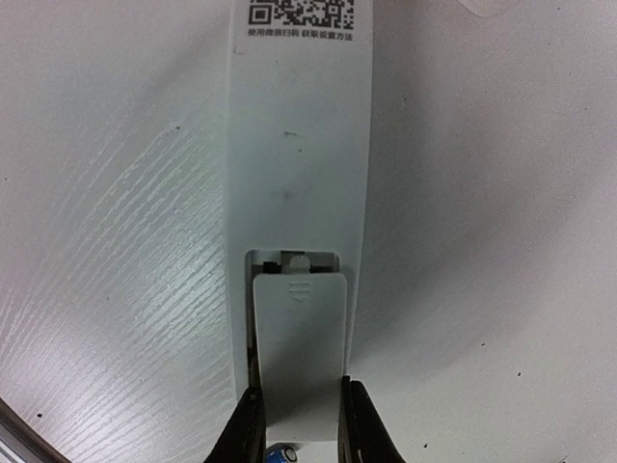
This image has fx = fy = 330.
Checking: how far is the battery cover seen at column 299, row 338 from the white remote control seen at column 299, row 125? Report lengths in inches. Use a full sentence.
The 3D distance between the battery cover seen at column 299, row 338 and the white remote control seen at column 299, row 125 comes to 2 inches.
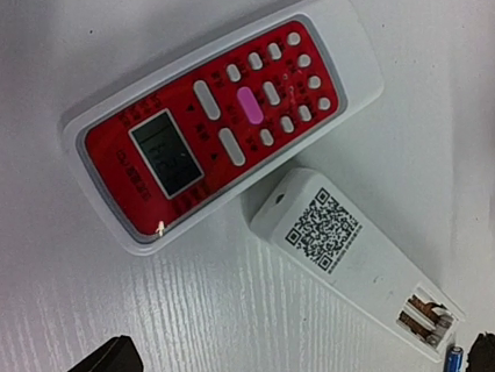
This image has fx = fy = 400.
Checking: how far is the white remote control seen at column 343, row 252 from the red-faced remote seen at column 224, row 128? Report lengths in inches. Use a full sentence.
The 3D distance between the white remote control seen at column 343, row 252 and the red-faced remote seen at column 224, row 128 comes to 3 inches.
